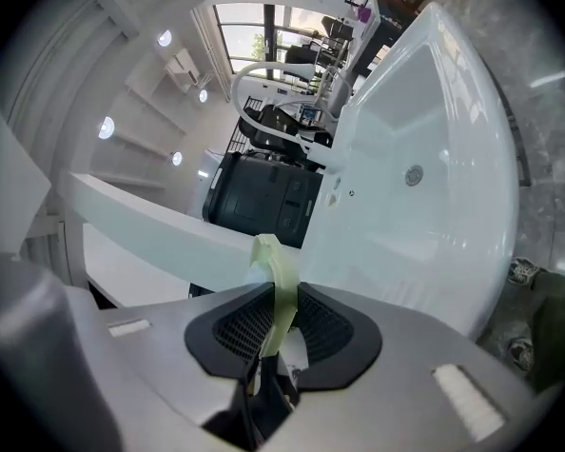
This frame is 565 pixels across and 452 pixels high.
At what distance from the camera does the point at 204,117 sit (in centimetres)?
456.0

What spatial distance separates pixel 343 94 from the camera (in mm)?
758

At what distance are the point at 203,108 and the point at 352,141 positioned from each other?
22.883 ft

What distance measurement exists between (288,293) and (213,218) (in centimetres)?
80.8

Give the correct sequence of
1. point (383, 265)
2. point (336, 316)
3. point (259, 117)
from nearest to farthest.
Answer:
point (336, 316) < point (383, 265) < point (259, 117)

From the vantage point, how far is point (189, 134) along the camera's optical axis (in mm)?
4523

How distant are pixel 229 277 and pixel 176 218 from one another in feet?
1.26

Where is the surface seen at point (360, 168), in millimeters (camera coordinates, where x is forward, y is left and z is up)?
(365, -223, 163)

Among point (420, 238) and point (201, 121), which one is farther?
point (201, 121)

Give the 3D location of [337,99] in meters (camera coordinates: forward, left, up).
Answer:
(0.809, -0.405, 0.942)

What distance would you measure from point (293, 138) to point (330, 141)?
1.01 m

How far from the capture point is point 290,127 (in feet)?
3.64

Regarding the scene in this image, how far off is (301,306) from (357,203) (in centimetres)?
35.7

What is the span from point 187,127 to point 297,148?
590.9 cm

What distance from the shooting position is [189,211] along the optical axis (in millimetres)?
5232

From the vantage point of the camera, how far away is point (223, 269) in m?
0.52

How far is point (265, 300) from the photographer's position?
0.314ft

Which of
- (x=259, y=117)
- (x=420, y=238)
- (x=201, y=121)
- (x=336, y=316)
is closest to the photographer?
(x=336, y=316)

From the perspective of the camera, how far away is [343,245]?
0.39 meters

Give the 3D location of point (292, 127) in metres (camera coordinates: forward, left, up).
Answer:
(1.112, -0.083, 0.865)

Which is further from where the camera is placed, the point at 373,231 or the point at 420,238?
the point at 373,231

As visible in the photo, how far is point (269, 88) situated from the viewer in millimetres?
4349

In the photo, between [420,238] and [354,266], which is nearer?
[420,238]
